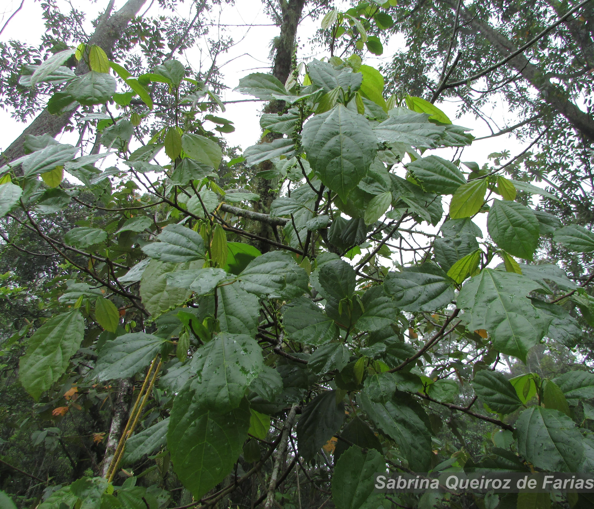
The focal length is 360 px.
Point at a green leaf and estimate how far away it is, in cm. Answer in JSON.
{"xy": [205, 440], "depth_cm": 46.6}
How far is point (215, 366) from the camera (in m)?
0.443
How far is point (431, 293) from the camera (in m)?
0.567
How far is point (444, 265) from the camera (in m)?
0.618
